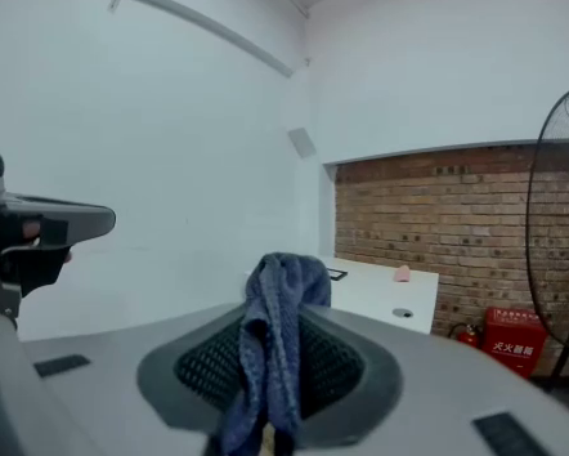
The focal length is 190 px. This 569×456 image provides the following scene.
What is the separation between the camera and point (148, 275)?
2.337 ft

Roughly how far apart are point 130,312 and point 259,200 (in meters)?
0.870

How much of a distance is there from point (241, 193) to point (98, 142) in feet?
2.366

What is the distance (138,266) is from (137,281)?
6.6 cm

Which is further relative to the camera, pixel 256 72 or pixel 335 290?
pixel 256 72

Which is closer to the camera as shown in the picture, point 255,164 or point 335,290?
point 335,290

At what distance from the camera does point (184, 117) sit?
764mm

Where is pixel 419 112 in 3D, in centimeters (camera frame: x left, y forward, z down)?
(-78.2, 88.1, -63.4)

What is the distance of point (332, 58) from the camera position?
3.838ft

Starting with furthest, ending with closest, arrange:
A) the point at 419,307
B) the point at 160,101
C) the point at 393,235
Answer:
the point at 393,235 > the point at 160,101 > the point at 419,307

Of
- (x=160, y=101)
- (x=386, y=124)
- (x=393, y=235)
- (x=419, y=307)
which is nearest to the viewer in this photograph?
(x=419, y=307)

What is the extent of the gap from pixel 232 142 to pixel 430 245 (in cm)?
130.6

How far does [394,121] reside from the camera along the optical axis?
981 millimetres

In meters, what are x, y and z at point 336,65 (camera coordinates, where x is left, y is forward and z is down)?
(-0.415, 1.158, -1.212)

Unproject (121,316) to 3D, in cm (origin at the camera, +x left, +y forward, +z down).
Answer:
(65.8, 62.4, 38.2)

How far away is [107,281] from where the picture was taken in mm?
586

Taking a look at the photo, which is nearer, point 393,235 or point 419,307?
point 419,307

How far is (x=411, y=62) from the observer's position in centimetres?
83.2

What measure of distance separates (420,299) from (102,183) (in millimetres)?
1269

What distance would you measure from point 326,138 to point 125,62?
1.274 meters

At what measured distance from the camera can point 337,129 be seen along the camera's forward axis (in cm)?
123.3

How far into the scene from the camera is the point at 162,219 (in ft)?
2.447

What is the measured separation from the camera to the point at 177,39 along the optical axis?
25.45 inches
